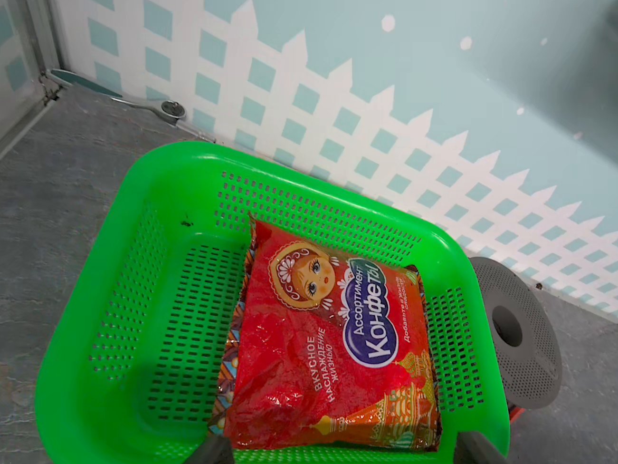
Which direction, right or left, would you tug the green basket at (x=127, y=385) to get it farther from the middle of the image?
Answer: left
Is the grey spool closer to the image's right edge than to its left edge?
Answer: yes
